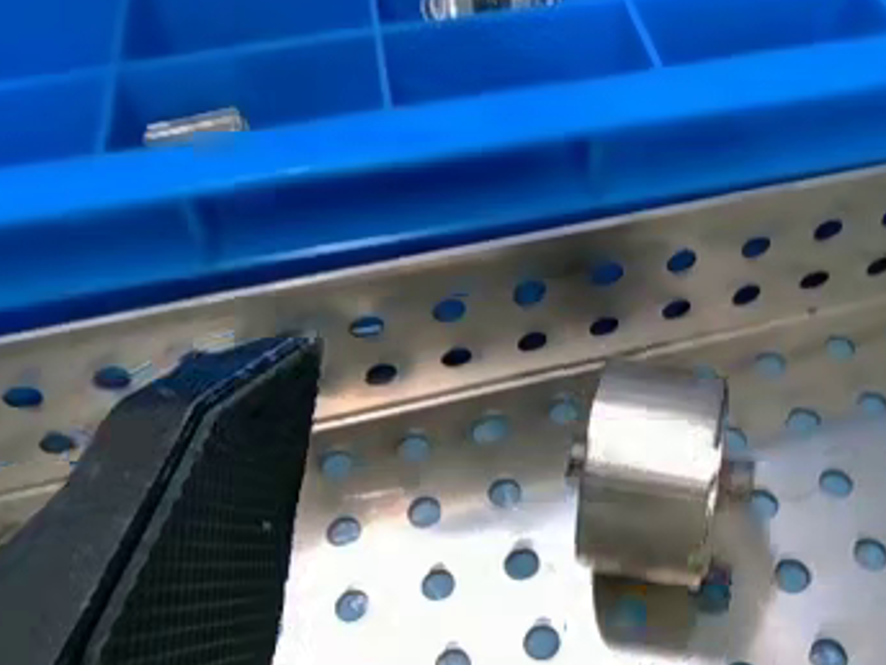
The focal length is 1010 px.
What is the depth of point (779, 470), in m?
0.185
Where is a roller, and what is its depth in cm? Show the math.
Location: (652, 470)
Opposite edges: (647, 580), (674, 370)
Apparent size = sqrt((674 - 647)^2 + (580 - 370)^2) = 212 px
Actual size: about 3.4 cm
Distance from the camera = focal length * actual size / apparent size = 1010 * 3.4 / 212 = 16.2 cm
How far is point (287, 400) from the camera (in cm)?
8.9
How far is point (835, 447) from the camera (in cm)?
18.8
